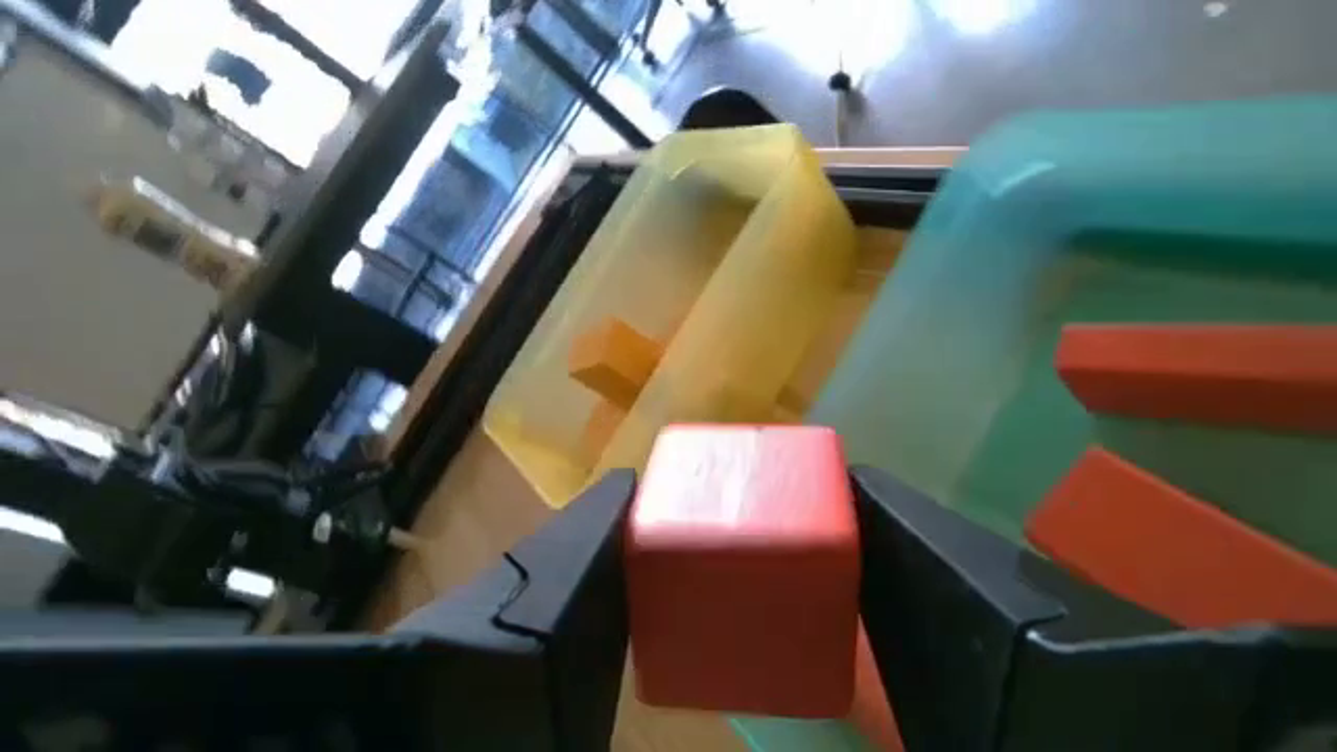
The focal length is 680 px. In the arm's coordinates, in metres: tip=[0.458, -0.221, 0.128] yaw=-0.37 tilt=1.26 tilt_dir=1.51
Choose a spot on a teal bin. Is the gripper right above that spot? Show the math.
Teal bin: at (1131, 230)
Going straight down, the gripper lands at: (747, 494)
Offset right in the image ≈ 0.074 m
Offset up in the image ≈ 0.123 m
Image right, in the arm's axes = (cos(yaw), sin(yaw)) = (cos(-0.37), sin(-0.37)) = (0.932, -0.362)
Image up, in the arm's axes = (-sin(yaw), cos(yaw)) = (0.362, 0.932)
Move = offset right × image right + offset up × image up = 0.074 × (0.932, -0.362) + 0.123 × (0.362, 0.932) = (0.113, 0.088) m
Goal = tip + move = (0.458, -0.221) + (0.113, 0.088) = (0.571, -0.133) m
Distance to move = √(0.113² + 0.088²) = 0.143 m
Lined up (within 0.02 m)? 0.143 ≥ 0.02, so no
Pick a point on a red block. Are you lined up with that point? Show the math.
Red block: at (744, 554)
Going straight down, the gripper lands at: (747, 494)
Offset right in the image ≈ 0.009 m
Offset up in the image ≈ -0.020 m
Image right, in the arm's axes = (cos(yaw), sin(yaw)) = (cos(-0.37), sin(-0.37)) = (0.932, -0.362)
Image up, in the arm's axes = (-sin(yaw), cos(yaw)) = (0.362, 0.932)
Move = offset right × image right + offset up × image up = 0.009 × (0.932, -0.362) + (-0.020) × (0.362, 0.932) = (0.001, -0.022) m
Goal = tip + move = (0.458, -0.221) + (0.001, -0.022) = (0.459, -0.243) m
Distance to move = √(0.001² + (-0.022)²) = 0.022 m
Lined up (within 0.02 m)? 0.022 ≥ 0.02, so no
